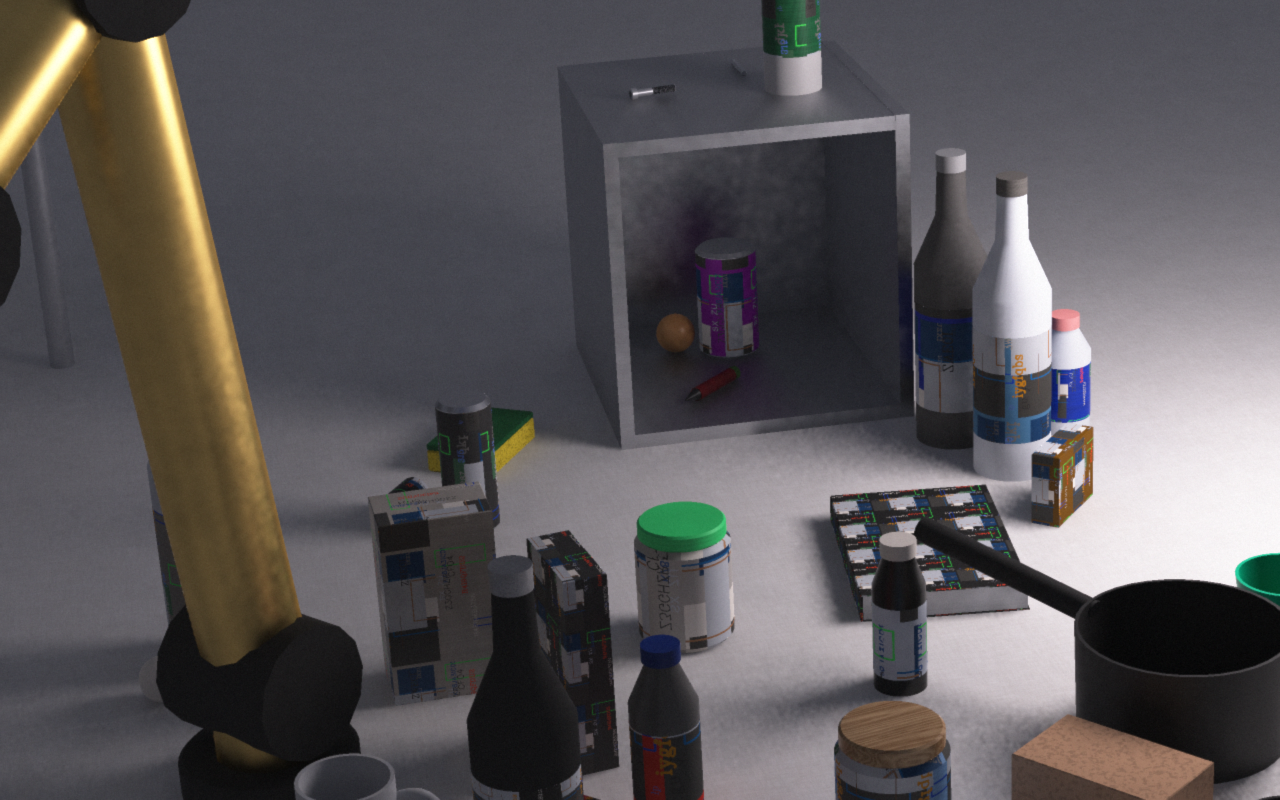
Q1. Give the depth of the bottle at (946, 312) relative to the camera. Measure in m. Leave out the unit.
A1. 2.59

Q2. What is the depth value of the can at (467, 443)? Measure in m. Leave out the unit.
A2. 2.47

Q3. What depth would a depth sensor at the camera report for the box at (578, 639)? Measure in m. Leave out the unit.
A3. 2.03

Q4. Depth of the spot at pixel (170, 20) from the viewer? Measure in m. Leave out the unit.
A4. 1.77

